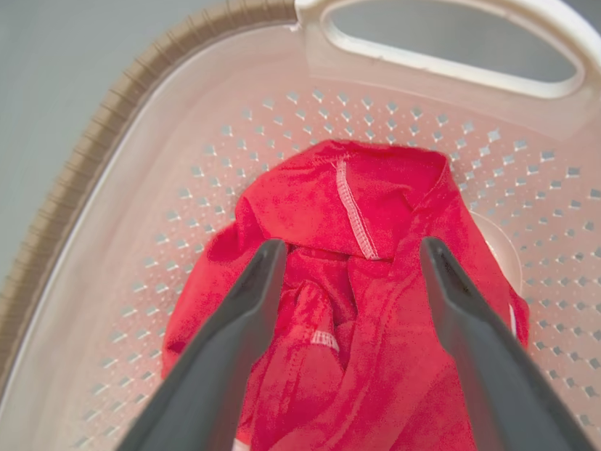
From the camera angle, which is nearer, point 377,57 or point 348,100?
point 377,57

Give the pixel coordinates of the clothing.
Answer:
[305,205]

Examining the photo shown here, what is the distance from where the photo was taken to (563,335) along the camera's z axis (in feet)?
0.477

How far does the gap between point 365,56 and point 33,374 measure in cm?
19.6

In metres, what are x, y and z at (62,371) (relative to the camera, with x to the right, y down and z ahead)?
(-0.108, 0.067, 0.180)

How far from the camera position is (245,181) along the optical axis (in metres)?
0.242

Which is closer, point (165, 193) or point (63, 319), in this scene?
point (63, 319)

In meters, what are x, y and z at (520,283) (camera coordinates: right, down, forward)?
(0.128, 0.034, 0.188)

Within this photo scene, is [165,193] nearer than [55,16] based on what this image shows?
Yes

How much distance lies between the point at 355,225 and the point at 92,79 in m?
0.308

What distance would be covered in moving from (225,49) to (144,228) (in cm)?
9.7

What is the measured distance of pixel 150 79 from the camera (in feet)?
0.523

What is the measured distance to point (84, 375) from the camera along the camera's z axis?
0.192 meters

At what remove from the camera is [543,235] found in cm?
16.3

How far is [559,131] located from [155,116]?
17.3 cm

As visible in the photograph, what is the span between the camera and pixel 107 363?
20.2 cm

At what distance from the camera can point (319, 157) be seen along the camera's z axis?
0.722 feet

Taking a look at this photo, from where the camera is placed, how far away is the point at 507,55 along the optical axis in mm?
260
